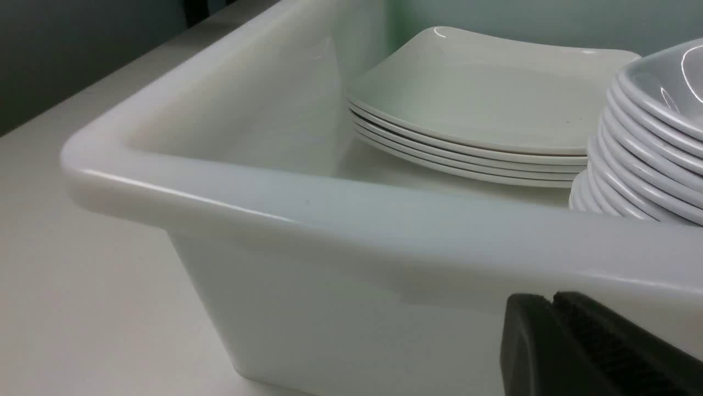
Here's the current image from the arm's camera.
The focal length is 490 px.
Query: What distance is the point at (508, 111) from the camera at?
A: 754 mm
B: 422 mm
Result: B
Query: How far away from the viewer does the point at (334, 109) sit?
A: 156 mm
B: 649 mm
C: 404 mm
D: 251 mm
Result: C
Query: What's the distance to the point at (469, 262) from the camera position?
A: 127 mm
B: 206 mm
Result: A
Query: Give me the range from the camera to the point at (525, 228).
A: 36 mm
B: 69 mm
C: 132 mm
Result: C
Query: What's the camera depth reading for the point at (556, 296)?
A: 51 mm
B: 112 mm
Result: B
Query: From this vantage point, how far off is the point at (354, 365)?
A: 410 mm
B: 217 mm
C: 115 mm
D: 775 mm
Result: B
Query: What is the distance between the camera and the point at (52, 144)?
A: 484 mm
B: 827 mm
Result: A
